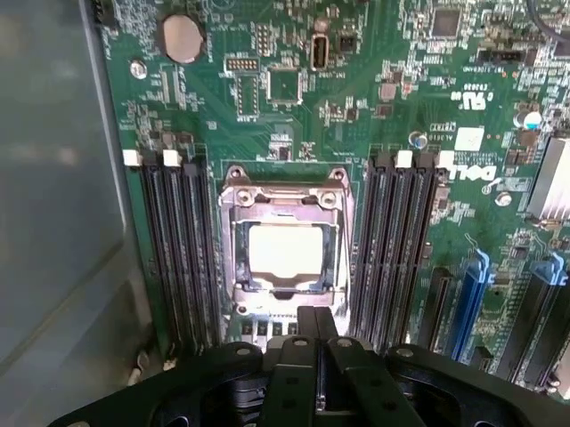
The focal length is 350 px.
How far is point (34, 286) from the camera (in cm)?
13.2
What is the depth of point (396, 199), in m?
0.193
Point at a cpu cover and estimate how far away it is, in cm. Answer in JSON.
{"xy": [334, 258], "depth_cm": 20.8}
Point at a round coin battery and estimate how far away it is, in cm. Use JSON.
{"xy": [183, 37], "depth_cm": 16.1}
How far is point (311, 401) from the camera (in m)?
0.077
